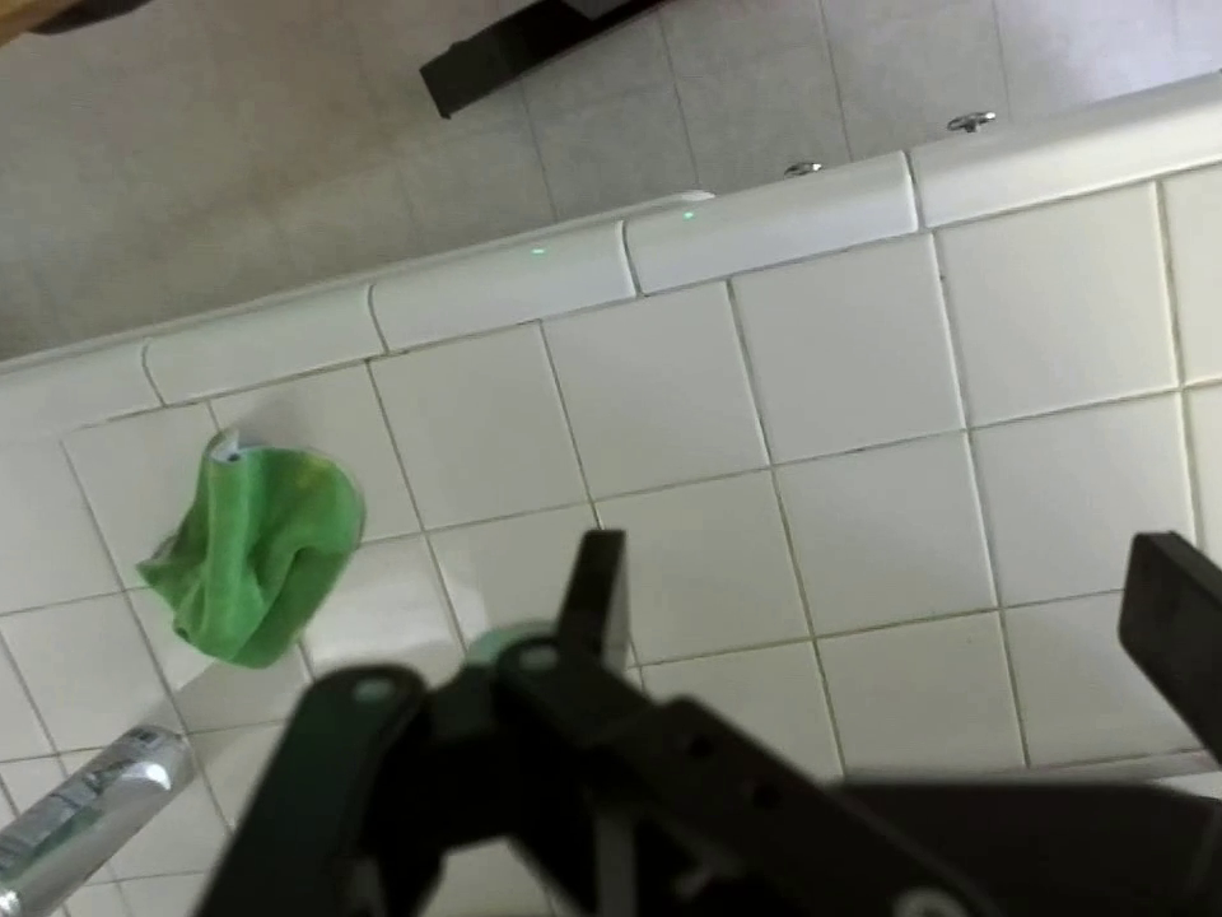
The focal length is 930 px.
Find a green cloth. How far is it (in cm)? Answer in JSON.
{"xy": [252, 558], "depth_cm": 59.0}
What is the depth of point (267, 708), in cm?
64.3
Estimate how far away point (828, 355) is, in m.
0.519
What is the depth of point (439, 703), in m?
0.114
